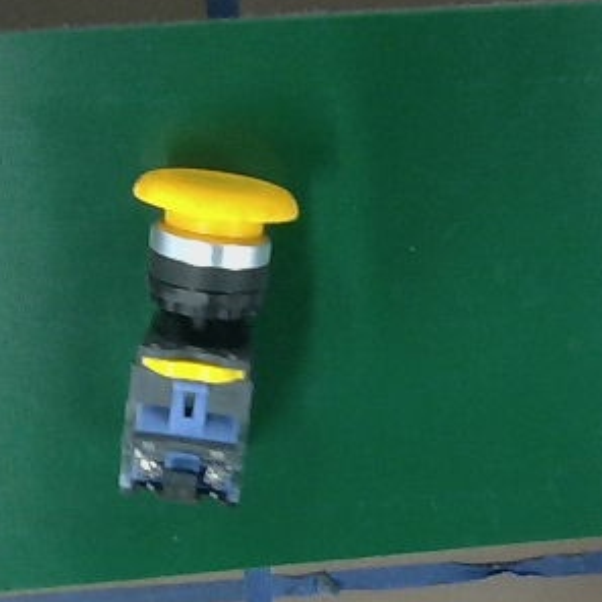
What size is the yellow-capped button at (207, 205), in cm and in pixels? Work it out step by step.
Actual span ≈ 3.9 cm
Opposite edges: (135, 193), (292, 219)
Apparent span = √((292 - 135)² + (219 - 193)²) = 159 px
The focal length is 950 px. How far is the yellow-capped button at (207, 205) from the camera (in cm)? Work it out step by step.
Depth = focal length · actual span / apparent span = 950 · 3.9 / 159 = 23.3 cm
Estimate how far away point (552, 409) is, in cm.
26.7
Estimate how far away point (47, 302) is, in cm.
24.9
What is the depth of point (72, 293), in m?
0.249
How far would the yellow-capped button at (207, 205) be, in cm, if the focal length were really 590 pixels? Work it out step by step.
Depth = focal length · actual span / apparent span = 590 · 3.9 / 159 = 14.5 cm
